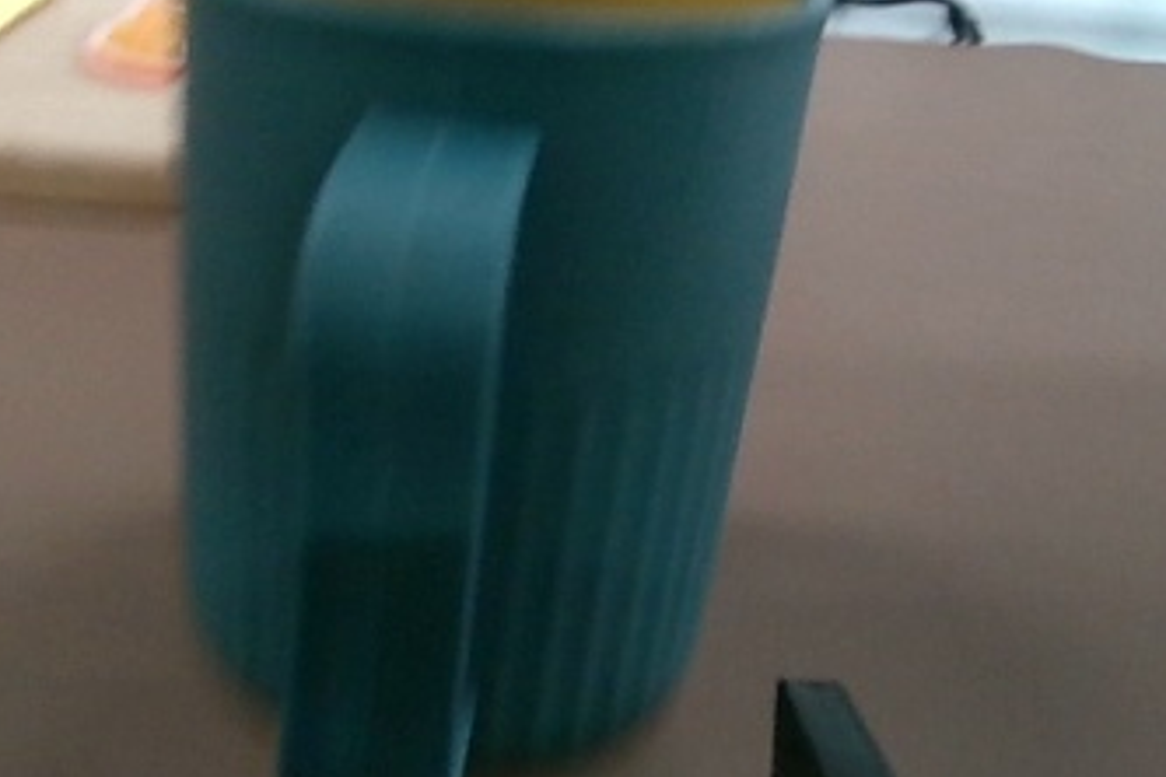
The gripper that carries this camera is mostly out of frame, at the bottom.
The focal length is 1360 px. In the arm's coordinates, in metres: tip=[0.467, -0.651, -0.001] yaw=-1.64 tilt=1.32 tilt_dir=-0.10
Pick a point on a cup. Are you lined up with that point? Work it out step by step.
Cup: at (495, 355)
Spot straight below the gripper: (374, 759)
Gap right in the image ≈ 0.009 m
Gap up in the image ≈ -0.021 m (measured parallel to the ground, though from here the point appears above the landing spot)
Image right, in the arm's axes = (cos(yaw), sin(yaw)) = (cos(-1.64), sin(-1.64)) = (-0.069, -0.998)
Image up, in the arm's axes = (-sin(yaw), cos(yaw)) = (0.998, -0.069)
Move = gap right · image right + gap up · image up = 0.009 · (-0.069, -0.998) + (-0.021) · (0.998, -0.069) = (-0.022, -0.008) m
Goal = tip + move = (0.467, -0.651) + (-0.022, -0.008) = (0.445, -0.659) m
Length of the move = √((-0.022)² + (-0.008)²) = 0.023 m
Lined up (within 0.02 m)? 0.023 ≥ 0.02, so no
